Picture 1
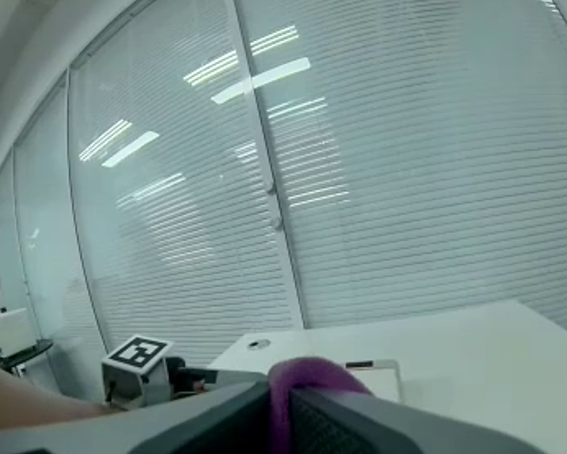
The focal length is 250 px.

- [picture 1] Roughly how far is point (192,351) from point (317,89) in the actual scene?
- Somewhere around 103 centimetres.
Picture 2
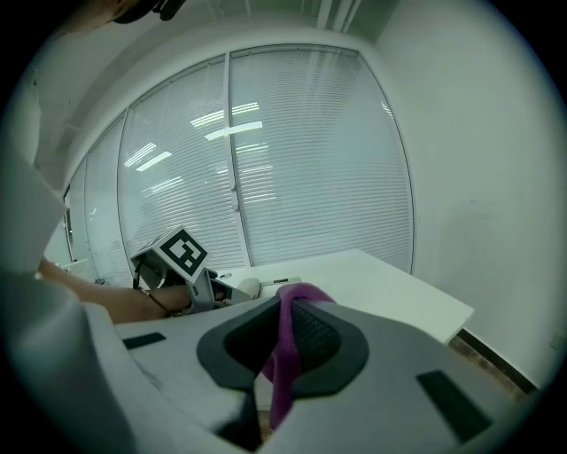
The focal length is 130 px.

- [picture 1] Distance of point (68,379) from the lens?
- Looks like 131 centimetres.
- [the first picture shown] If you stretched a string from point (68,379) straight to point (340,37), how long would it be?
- Approximately 261 centimetres.
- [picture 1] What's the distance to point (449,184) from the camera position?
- Around 59 centimetres.
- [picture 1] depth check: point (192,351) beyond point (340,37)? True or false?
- True
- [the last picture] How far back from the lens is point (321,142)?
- 65 centimetres, roughly.
